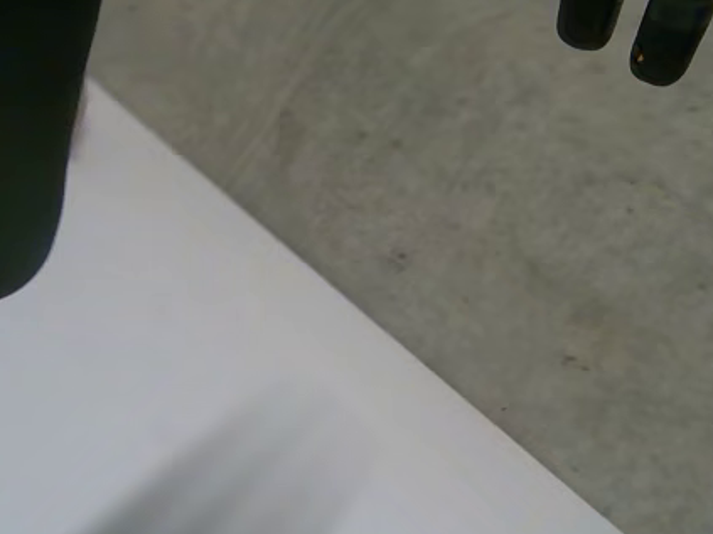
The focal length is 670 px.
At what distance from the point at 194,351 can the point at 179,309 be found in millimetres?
46

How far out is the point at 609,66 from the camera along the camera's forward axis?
607 millimetres

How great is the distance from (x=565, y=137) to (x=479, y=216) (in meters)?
0.12

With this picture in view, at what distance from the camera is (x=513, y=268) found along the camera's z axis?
2.221ft

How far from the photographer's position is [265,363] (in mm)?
536

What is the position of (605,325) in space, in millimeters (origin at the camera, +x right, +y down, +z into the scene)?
(250, 59, 659)

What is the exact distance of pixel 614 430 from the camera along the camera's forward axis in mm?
678

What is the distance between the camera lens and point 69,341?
1.398ft

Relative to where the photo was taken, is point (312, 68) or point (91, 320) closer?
point (91, 320)

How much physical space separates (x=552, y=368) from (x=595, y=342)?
52 millimetres

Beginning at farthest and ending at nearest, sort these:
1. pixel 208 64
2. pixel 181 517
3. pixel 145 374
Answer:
pixel 208 64 → pixel 145 374 → pixel 181 517

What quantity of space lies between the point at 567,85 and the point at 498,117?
0.07 metres

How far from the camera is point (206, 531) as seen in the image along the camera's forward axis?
0.38 metres

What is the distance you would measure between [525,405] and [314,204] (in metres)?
0.31

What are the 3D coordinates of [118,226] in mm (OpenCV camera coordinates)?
(-199, -34, 564)

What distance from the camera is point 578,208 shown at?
0.64 meters

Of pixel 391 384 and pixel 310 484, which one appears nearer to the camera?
pixel 310 484

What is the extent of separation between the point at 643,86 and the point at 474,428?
1.216ft

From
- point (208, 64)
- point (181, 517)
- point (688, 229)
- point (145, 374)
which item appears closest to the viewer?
point (181, 517)

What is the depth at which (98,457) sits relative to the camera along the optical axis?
370 mm

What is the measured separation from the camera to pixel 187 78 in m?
0.75

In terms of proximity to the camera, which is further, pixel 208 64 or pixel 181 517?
pixel 208 64

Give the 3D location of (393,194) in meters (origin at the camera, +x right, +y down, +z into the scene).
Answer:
(0.040, -0.077, 0.701)
